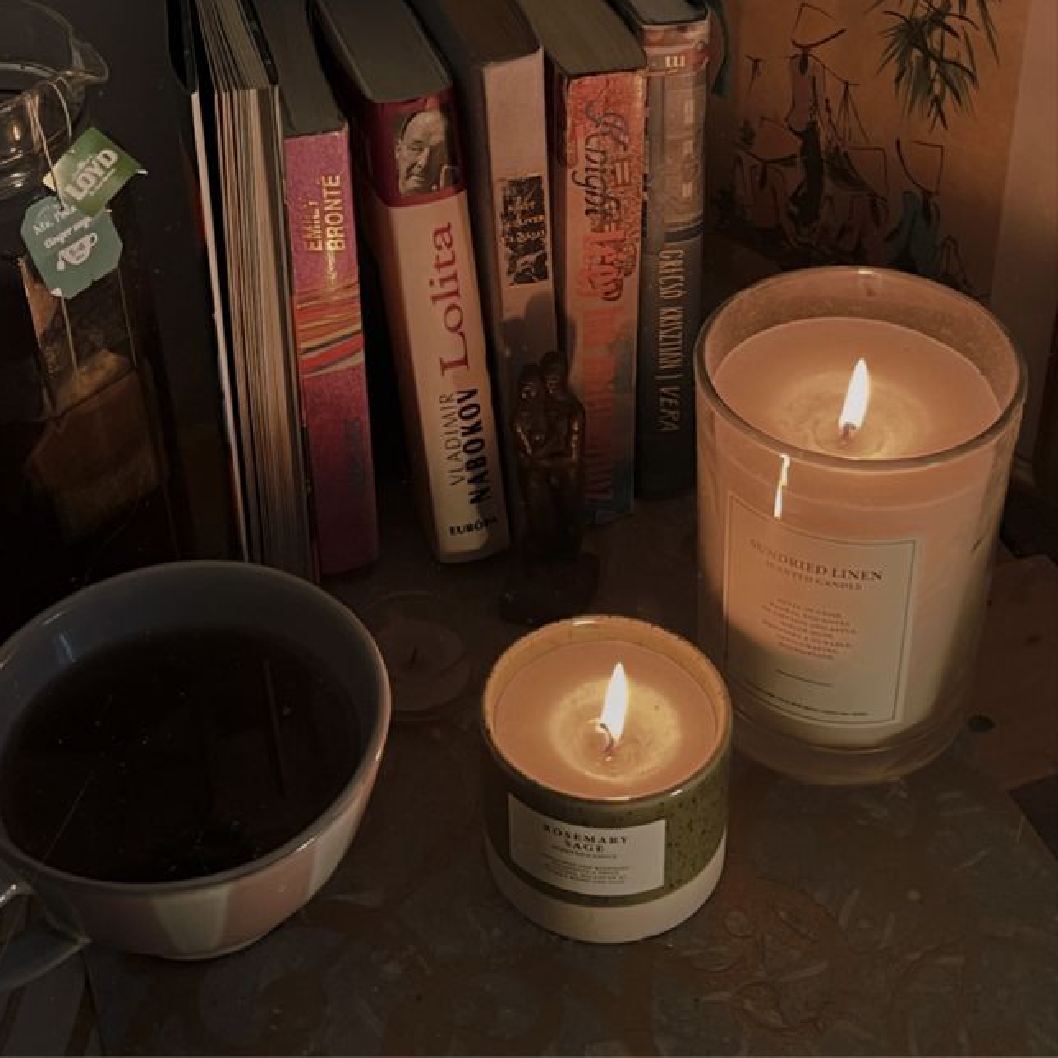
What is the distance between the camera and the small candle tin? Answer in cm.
74.0

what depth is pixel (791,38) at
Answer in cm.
91.3

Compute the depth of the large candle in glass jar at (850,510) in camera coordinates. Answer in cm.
76.6

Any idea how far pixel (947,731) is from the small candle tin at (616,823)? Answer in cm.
13.9

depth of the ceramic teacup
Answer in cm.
71.0

